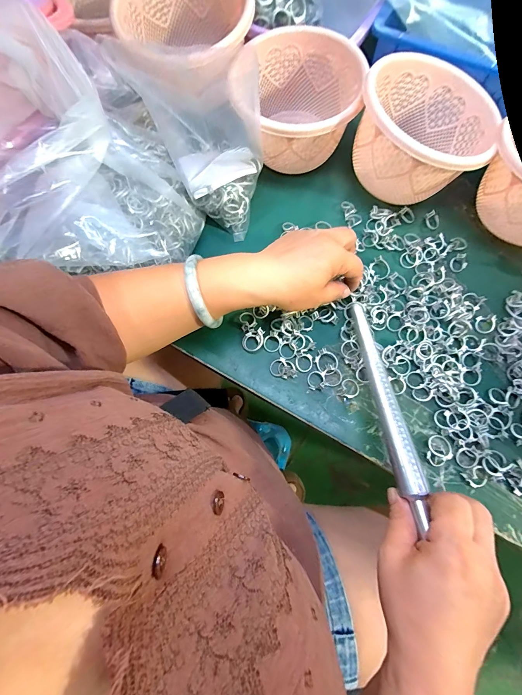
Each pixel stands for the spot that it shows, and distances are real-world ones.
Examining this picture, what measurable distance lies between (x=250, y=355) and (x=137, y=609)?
227mm

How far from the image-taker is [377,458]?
295 millimetres

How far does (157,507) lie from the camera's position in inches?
5.69

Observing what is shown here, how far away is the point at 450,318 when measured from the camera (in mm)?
329

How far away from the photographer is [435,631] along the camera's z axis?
0.594 feet

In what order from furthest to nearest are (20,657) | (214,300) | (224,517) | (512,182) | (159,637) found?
(512,182) > (214,300) > (224,517) > (159,637) > (20,657)

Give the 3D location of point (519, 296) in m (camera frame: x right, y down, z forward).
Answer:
(0.283, -0.056, 0.336)

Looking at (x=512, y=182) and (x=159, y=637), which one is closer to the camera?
(x=159, y=637)

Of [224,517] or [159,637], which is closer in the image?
[159,637]

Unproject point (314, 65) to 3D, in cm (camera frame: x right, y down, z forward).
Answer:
(6.5, -34.5, 37.6)

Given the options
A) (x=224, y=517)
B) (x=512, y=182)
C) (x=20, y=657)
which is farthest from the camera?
(x=512, y=182)

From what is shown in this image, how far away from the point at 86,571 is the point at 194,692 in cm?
7.3

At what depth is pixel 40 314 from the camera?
219mm

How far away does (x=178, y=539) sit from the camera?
0.15m

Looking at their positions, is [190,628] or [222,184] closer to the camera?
[190,628]

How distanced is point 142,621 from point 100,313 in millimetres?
198

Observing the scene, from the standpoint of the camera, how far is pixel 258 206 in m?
0.38

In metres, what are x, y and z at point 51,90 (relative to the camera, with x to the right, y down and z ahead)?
(-0.189, -0.232, 0.277)

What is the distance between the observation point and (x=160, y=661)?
126 mm

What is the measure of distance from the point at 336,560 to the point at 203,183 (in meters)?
0.48

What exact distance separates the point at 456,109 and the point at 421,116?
0.121 feet

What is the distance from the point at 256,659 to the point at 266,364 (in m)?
0.22

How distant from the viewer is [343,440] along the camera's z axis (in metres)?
0.30
